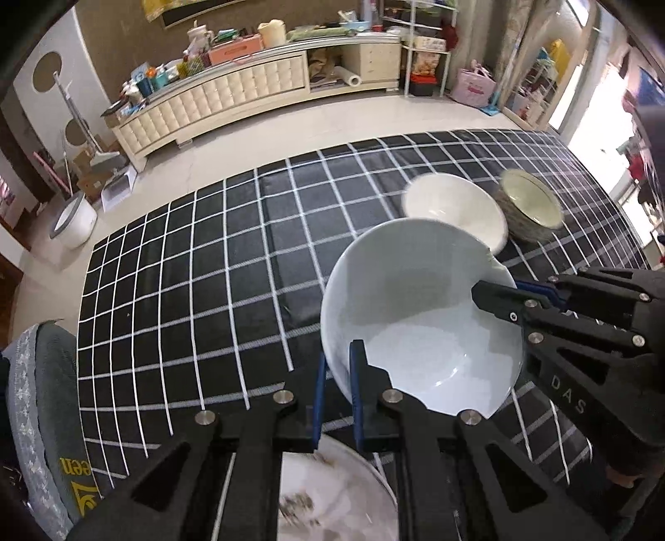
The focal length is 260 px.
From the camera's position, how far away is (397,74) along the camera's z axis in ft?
3.982

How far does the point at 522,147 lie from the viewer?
1.263 feet

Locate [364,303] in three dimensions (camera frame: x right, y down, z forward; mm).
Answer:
(16, 14, 147)

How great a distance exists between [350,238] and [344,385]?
20.8 centimetres

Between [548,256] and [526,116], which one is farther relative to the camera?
[526,116]

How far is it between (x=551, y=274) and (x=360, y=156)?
32.9cm

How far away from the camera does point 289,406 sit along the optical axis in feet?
0.243

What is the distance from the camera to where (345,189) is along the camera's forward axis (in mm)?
325

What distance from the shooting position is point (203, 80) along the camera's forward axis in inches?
34.68

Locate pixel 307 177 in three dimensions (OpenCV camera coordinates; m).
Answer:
(-0.041, -0.144, 0.339)

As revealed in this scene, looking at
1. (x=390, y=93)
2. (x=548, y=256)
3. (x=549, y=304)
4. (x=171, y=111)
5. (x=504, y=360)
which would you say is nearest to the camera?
(x=549, y=304)

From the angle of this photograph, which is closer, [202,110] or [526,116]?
[202,110]

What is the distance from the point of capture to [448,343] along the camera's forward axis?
15.4 centimetres

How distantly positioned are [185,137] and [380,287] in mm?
1569

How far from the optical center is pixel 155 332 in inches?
9.70

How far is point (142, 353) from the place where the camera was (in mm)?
235

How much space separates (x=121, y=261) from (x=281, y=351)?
312 mm
